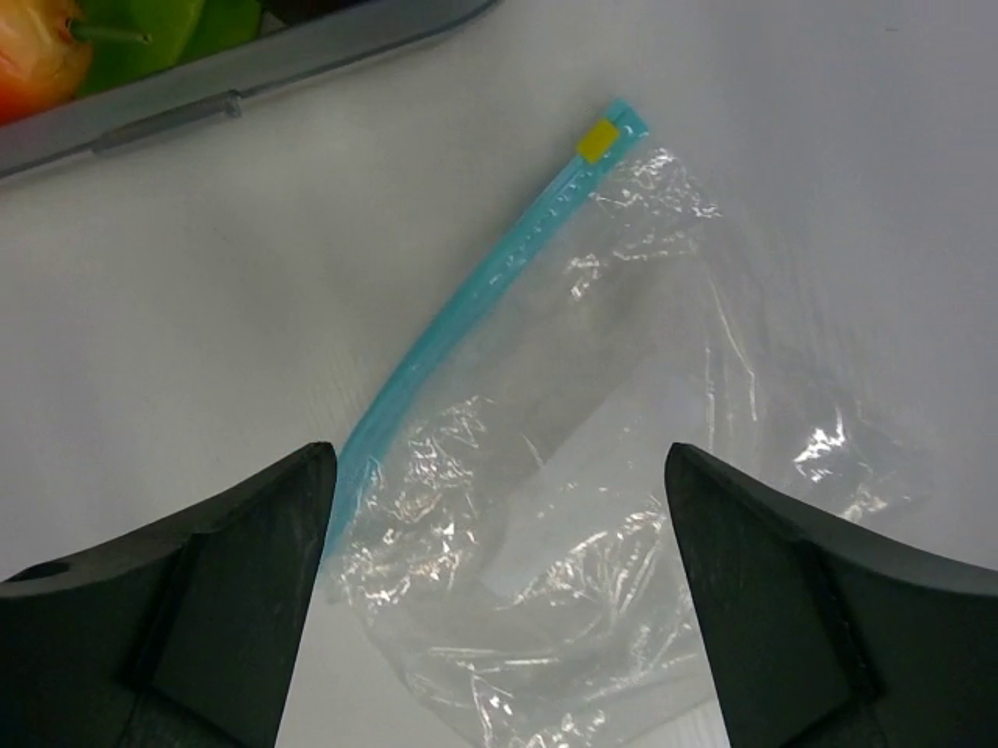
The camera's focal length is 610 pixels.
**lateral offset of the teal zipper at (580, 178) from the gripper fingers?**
Best guess: 0.030 m right.

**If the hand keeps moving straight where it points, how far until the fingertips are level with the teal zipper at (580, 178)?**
Around 0.117 m forward.

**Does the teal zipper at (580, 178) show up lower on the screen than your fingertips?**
No.

